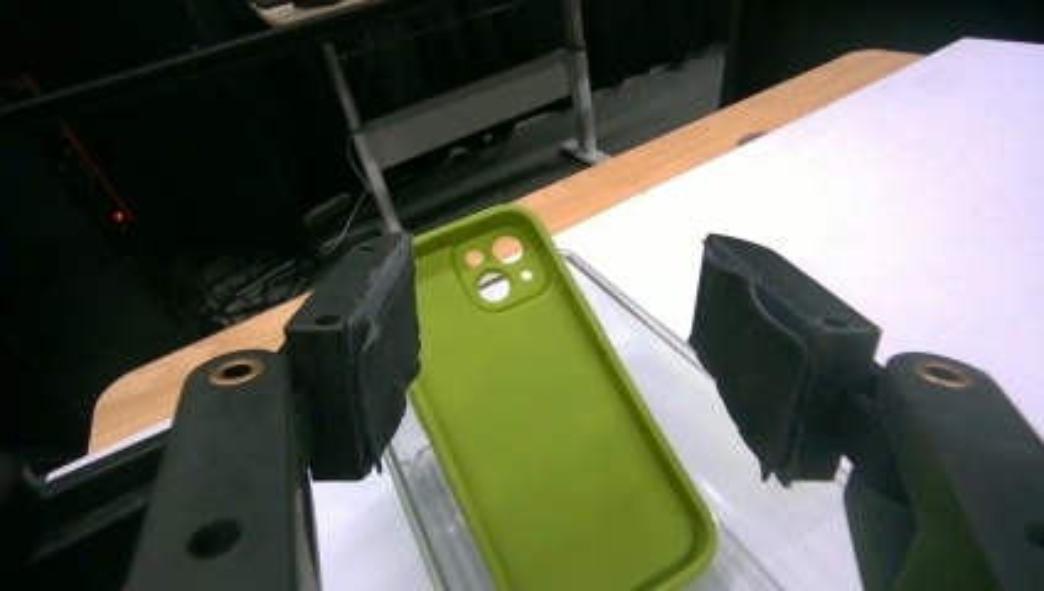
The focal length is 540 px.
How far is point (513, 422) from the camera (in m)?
0.194
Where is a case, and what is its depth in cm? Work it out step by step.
Position in the image: (555, 417)
Endpoints: (446, 470), (623, 368)
Apparent size = sqrt((623 - 446)^2 + (470 - 368)^2) = 204 px
Actual size: about 7.3 cm
Depth = focal length * actual size / apparent size = 540 * 7.3 / 204 = 19.3 cm
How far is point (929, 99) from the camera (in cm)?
43.6
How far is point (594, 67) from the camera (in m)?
2.235
